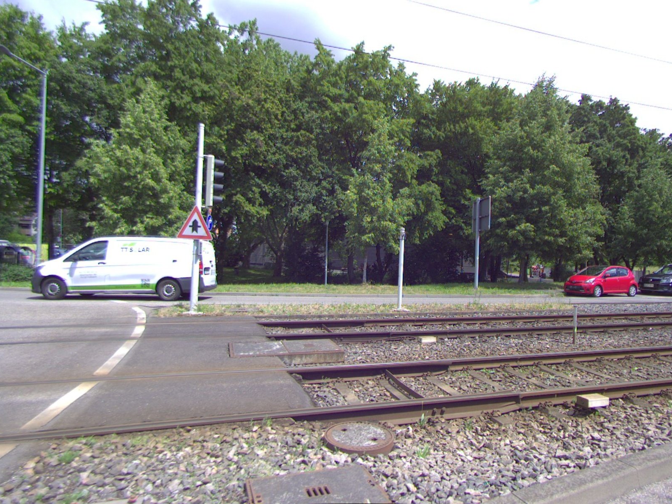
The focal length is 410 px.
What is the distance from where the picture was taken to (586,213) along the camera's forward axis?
65.9 ft

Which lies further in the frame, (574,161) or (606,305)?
(574,161)

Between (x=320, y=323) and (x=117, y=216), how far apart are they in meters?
12.3

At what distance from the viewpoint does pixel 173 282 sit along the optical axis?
12.8 m

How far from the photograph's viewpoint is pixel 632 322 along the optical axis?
31.7 feet

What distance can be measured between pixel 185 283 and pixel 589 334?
10756 millimetres

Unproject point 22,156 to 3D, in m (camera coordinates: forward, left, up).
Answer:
(23.60, 16.87, 4.98)

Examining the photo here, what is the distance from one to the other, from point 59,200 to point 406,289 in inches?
794

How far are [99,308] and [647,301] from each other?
653 inches

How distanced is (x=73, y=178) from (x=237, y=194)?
8.78 meters

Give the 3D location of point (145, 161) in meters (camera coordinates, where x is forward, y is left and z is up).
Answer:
(17.38, 7.69, 3.54)

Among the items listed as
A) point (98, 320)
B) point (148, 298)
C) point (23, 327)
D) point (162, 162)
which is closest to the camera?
point (23, 327)

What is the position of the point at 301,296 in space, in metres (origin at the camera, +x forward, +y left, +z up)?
(13.23, 1.08, -1.36)

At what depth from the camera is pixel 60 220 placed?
2769 inches

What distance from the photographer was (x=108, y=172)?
17.4 meters

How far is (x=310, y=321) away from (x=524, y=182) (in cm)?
1578

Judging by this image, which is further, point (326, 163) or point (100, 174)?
point (326, 163)

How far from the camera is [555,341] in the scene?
7.55 metres

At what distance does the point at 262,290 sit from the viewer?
50.7 ft

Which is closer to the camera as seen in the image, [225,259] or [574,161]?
[225,259]

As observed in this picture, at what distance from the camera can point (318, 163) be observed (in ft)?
80.1

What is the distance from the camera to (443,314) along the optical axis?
9.92m

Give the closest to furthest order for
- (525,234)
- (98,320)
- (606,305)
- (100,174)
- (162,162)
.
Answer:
(98,320)
(606,305)
(100,174)
(162,162)
(525,234)
